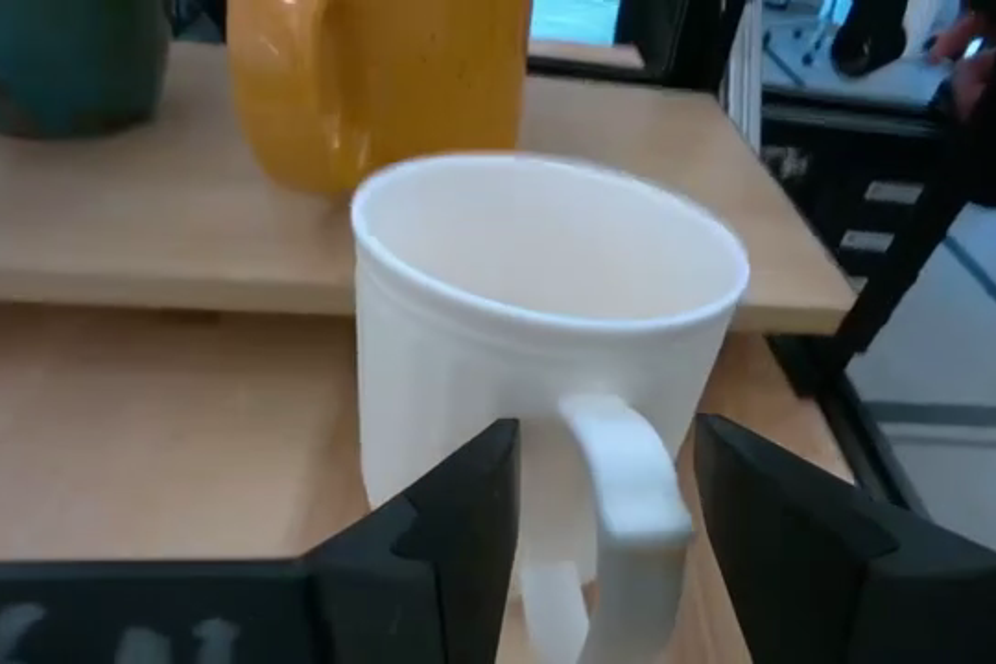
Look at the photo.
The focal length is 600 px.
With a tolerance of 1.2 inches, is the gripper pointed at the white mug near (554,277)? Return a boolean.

true

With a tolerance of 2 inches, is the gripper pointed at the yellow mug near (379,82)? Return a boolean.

false

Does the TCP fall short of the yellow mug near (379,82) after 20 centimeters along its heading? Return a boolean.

false

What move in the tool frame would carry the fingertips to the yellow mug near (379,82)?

left: 6.3 centimeters, then up: 6.7 centimeters, then forward: 10.1 centimeters

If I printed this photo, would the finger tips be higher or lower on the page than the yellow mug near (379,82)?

lower

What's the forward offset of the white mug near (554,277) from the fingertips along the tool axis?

6.5 centimeters

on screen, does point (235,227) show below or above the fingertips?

above

